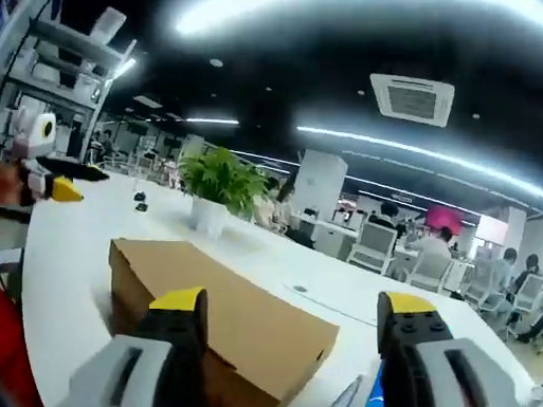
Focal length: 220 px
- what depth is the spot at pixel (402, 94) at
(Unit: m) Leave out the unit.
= 1.99
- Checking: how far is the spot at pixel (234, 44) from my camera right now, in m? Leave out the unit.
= 2.28
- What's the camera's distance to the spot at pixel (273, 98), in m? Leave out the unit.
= 3.45
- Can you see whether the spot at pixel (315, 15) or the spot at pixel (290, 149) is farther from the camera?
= spot at pixel (290, 149)
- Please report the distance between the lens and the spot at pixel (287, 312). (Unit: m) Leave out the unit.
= 0.25
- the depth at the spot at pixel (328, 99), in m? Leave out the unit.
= 2.93
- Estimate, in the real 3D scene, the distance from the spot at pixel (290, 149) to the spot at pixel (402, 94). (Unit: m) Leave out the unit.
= 3.27
